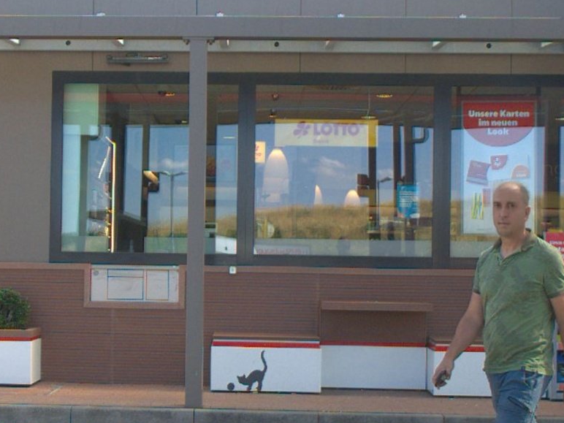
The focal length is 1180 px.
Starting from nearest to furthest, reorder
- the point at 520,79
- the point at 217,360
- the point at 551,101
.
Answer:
the point at 217,360 < the point at 520,79 < the point at 551,101

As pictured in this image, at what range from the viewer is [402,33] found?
9.81m

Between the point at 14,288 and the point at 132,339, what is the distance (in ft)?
4.01

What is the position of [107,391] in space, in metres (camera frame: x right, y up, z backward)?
(-1.56, -1.53, -10.42)

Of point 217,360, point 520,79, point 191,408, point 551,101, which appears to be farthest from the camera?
point 551,101

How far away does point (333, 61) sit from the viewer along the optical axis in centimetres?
1138

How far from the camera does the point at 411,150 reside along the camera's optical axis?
18552 mm

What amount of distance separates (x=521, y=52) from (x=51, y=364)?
528cm

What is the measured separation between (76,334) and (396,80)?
3828mm

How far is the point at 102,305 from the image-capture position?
11.2m

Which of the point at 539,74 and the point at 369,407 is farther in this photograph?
the point at 539,74

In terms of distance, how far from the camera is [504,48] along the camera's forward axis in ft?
37.2

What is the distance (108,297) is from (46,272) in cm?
64

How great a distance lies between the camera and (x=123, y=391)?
1045cm

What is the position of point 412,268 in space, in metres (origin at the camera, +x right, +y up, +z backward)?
(1.22, -0.51, -11.26)

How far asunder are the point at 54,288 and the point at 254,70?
2772 millimetres

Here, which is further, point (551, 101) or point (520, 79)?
point (551, 101)

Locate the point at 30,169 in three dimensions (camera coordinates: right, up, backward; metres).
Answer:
(-2.43, 0.39, -11.25)

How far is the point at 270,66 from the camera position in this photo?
1137cm

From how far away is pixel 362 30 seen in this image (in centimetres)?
977

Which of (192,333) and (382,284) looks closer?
(192,333)

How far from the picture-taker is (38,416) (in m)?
9.45

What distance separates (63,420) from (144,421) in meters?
0.66
